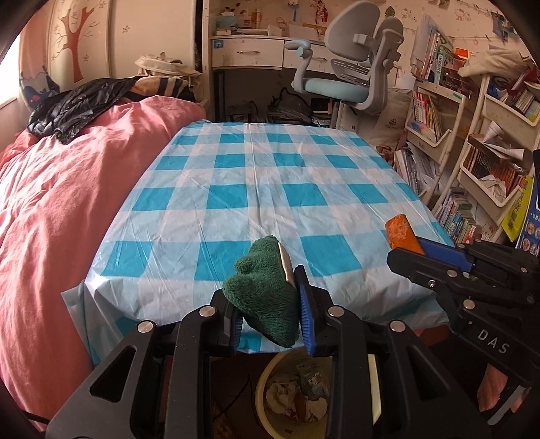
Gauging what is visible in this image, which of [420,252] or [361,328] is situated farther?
[420,252]

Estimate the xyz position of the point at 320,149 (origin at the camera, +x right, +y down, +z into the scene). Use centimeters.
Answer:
(11.4, -15.3, 42.9)

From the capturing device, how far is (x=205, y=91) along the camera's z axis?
3.169 feet

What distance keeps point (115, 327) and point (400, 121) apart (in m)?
1.253

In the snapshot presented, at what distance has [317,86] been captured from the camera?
0.732 meters

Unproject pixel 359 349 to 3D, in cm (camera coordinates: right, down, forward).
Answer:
(3.1, 4.4, 5.5)

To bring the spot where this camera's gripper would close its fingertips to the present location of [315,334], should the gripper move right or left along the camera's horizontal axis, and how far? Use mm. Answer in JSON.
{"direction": "right", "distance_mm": 18}

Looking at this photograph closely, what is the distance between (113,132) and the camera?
36.6 cm

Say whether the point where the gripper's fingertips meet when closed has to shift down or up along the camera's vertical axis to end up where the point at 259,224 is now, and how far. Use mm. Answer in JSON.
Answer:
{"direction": "up", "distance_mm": 29}

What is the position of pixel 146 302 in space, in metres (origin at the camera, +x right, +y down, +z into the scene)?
(-0.114, 0.078, 0.159)

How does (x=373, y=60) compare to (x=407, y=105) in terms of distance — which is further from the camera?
(x=407, y=105)

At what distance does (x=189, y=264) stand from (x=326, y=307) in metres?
0.151

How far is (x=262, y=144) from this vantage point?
43.1 centimetres

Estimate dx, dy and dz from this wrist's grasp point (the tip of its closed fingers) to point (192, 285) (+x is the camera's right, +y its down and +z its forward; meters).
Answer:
(-0.068, 0.024, 0.040)

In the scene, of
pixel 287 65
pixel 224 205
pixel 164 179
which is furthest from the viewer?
pixel 287 65

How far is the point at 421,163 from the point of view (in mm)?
799

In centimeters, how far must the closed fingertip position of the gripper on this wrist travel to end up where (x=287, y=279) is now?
3.3

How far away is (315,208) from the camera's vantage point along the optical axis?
0.276 meters

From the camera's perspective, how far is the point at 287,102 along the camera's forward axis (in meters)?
1.492

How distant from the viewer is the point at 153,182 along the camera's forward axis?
299 mm

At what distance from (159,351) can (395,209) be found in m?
0.332

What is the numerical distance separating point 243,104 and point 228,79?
26.3 centimetres

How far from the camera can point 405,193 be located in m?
0.317

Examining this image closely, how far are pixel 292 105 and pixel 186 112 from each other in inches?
47.25

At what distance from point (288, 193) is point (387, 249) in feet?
0.512

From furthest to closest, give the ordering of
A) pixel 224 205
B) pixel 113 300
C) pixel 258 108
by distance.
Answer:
pixel 258 108 > pixel 224 205 > pixel 113 300

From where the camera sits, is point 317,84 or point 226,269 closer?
point 226,269
